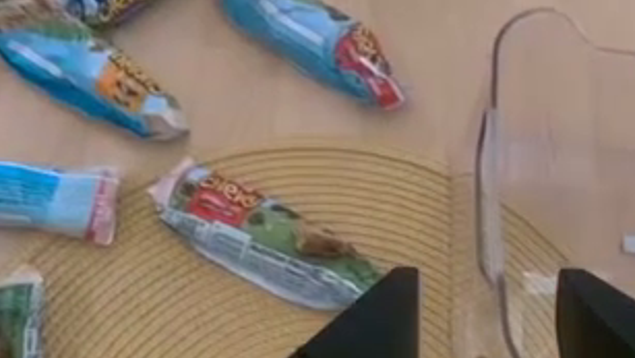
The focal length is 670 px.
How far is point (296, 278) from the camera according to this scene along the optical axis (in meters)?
0.32

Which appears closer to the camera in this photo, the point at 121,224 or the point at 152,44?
the point at 121,224

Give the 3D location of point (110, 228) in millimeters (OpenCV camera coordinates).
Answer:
(-96, 24, 335)

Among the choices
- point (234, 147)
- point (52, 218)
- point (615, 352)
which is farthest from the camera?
point (234, 147)

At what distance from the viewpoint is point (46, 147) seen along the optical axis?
0.36m

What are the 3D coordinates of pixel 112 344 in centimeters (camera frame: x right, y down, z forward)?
(-9.1, 7.5, 32.0)

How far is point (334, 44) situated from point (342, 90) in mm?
25

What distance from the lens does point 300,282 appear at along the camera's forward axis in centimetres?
32.4

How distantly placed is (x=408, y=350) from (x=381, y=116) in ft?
0.98

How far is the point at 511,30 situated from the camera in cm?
40.8

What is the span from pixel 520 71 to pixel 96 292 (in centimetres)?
26.5

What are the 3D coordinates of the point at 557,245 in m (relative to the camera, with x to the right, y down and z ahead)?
(0.133, 0.037, 0.355)

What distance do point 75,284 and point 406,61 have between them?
0.21m

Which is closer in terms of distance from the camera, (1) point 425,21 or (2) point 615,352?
(2) point 615,352

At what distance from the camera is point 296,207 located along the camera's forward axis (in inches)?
13.85

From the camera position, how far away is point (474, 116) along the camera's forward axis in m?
0.38

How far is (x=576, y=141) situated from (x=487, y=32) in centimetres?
8.8

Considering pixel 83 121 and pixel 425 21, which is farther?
pixel 425 21

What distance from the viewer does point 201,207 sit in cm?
32.8

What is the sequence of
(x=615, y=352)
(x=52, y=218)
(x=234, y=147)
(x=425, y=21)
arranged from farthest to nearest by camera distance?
1. (x=425, y=21)
2. (x=234, y=147)
3. (x=52, y=218)
4. (x=615, y=352)

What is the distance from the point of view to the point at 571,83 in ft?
1.30

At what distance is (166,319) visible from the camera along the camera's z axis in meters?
0.33

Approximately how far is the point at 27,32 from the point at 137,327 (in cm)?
15.9
